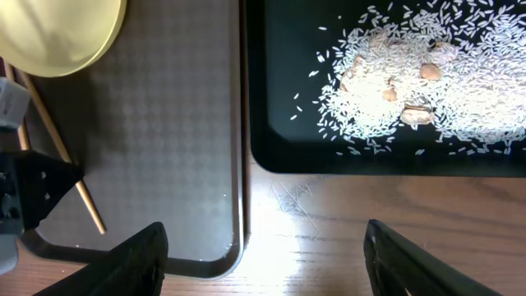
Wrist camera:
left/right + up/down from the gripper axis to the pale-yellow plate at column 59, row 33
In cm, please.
You'd move 22.2cm to the left and 6.4cm up.
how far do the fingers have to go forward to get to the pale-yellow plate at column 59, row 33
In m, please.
Looks like 0.241m.
